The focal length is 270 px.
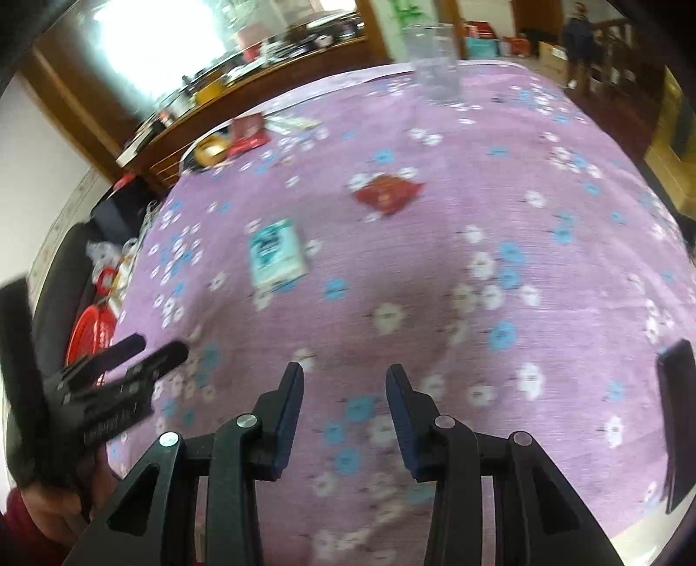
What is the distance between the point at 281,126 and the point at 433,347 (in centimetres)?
51.1

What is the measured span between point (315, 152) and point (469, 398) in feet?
1.23

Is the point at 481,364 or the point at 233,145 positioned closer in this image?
the point at 481,364

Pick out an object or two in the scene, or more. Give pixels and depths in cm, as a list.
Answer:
- pack (276, 256): 25.8 cm
- wrapper (386, 194): 24.4 cm

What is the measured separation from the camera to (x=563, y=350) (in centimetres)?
15.1

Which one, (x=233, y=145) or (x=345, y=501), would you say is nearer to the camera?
(x=345, y=501)

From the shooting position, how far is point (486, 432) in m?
0.15

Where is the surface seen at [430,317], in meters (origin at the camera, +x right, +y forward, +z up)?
(0.069, 0.203, -0.013)

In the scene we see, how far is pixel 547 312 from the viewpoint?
16.9 cm

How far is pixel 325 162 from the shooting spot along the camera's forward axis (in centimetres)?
34.0

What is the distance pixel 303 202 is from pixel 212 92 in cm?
75.8

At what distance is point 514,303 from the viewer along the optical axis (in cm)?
18.3

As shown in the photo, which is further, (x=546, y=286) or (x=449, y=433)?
(x=546, y=286)

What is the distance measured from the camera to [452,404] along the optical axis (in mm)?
169

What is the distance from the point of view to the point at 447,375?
179 millimetres

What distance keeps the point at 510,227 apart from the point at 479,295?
8.3 cm

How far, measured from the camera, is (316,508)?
158mm

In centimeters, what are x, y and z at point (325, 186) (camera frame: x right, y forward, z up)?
(-2.3, 31.4, 14.3)
